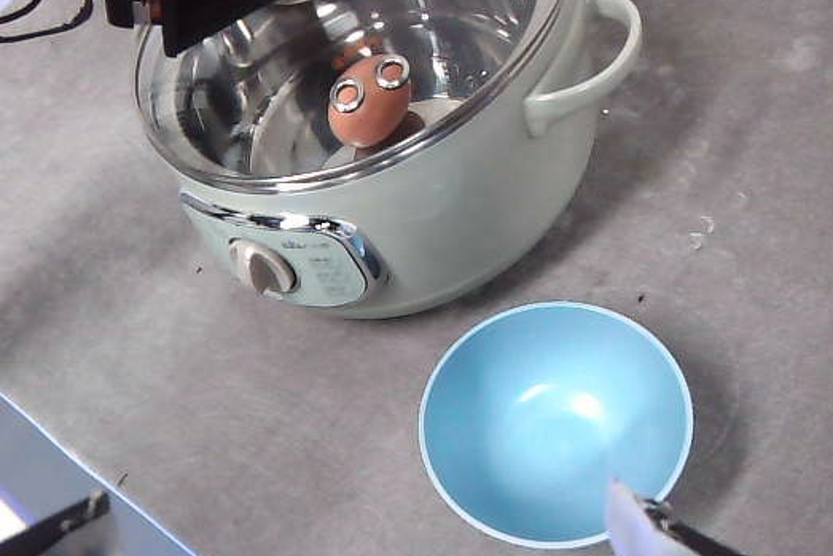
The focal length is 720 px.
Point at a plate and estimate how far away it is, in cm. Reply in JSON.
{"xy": [556, 415], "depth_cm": 37.2}
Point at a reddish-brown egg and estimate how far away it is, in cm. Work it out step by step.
Location: (368, 110)
Opposite edges: (328, 101), (410, 101)
Apparent span = 410 - 328 = 82 px
Real span ≈ 4.8 cm
Distance = focal length * real span / apparent span = 720 * 4.8 / 82 = 42.1 cm
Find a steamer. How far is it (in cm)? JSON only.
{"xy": [389, 203], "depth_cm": 33.4}
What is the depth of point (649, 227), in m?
0.414
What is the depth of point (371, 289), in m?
0.376
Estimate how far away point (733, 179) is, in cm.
41.0
